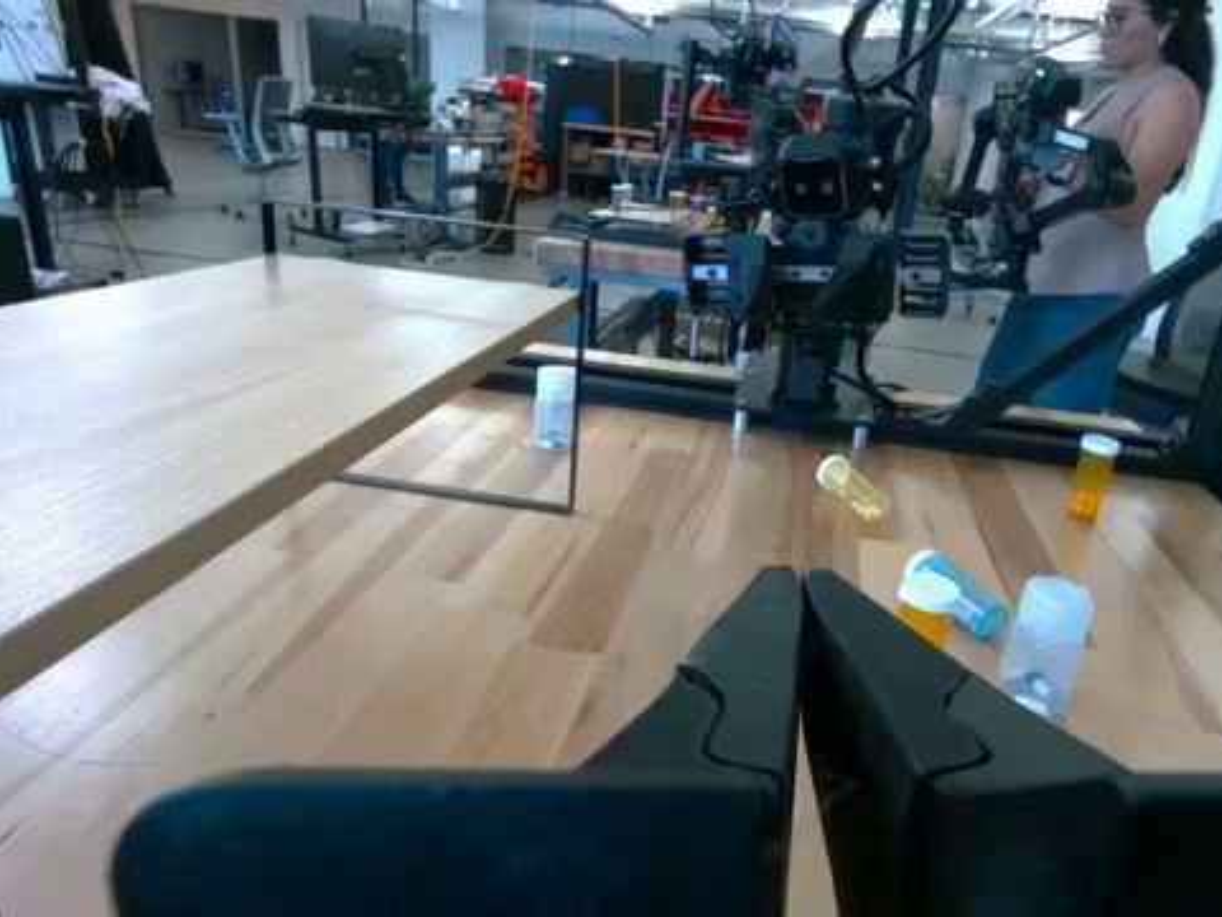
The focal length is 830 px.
### To pick up the white cap at x=1055, y=607, how wide is it across? No need to be exact.
Approx. 31 millimeters.

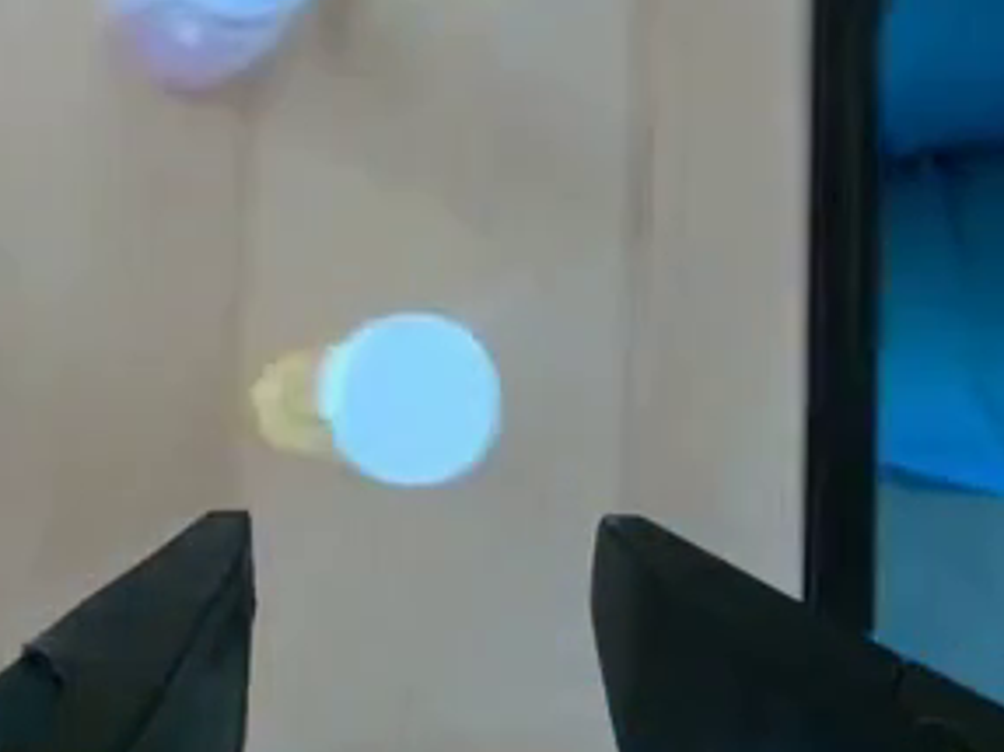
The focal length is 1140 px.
### To pick up the cap at x=407, y=379, how wide is it across? No need to be exact.
Approx. 26 millimeters.

